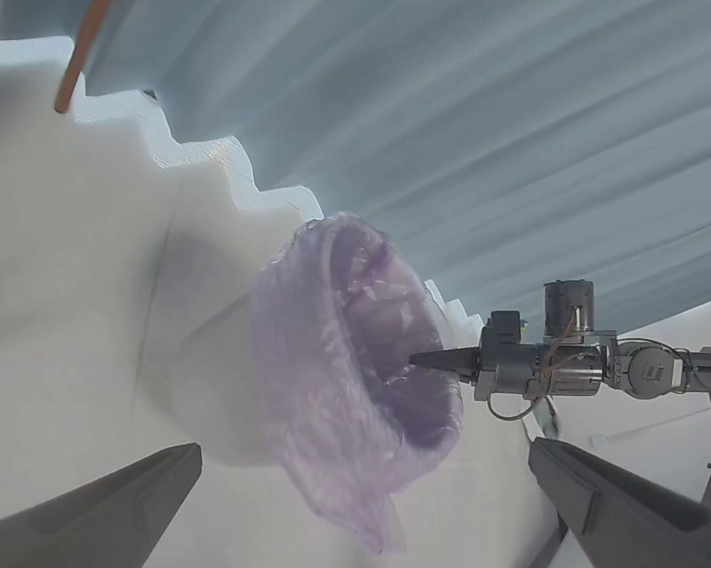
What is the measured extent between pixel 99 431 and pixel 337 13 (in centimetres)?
67.1

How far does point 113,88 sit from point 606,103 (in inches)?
34.59

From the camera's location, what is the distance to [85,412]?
1.187 feet

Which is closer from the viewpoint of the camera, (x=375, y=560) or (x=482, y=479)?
(x=375, y=560)

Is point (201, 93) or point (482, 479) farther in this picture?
point (482, 479)

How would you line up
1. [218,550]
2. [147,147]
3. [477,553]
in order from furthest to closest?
[477,553] > [147,147] > [218,550]

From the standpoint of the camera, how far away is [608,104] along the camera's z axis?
517 millimetres

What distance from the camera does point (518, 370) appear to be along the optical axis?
13.15 inches

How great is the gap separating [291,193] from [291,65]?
0.31m

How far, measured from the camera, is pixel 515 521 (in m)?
1.15

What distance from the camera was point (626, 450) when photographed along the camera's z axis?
152.8cm

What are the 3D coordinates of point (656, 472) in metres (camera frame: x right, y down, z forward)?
(1.619, 1.028, 1.386)

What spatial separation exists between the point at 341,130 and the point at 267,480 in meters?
0.65

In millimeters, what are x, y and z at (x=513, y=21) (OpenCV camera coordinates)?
(230, -381, 406)

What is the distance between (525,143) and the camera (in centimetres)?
63.6

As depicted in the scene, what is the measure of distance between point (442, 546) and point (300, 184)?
1.00 m

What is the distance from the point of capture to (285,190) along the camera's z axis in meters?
0.78

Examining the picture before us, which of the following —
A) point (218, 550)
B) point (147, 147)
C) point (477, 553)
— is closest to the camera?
point (218, 550)

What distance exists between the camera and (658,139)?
568 millimetres

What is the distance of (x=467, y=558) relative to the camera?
86.2cm

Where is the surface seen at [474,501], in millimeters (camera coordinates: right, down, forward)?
(383, 705, 995)

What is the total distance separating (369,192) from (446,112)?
0.809ft

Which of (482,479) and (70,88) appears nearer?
(70,88)
